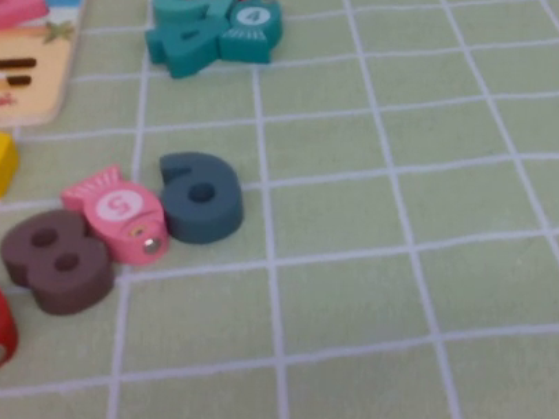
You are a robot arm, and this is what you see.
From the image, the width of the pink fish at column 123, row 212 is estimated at 2.5 cm.
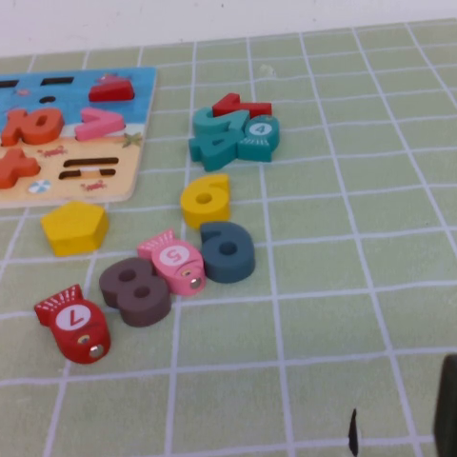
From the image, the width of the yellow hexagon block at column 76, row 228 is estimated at 3.6 cm.
